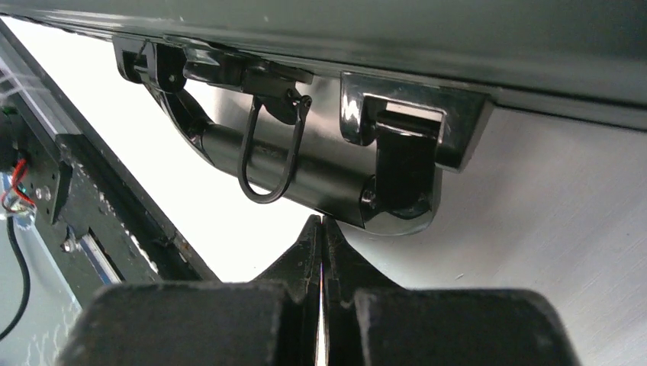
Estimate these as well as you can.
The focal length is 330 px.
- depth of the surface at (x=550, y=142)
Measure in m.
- About 0.104 metres.
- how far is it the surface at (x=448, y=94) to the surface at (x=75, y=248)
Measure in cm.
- About 35.1 centimetres.
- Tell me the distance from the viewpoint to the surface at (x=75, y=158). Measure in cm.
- About 28.6 centimetres.
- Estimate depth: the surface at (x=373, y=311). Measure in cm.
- About 3.2 centimetres.
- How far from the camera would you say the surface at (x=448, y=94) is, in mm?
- About 65 millimetres.
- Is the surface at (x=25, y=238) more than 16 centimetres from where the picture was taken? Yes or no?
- Yes.
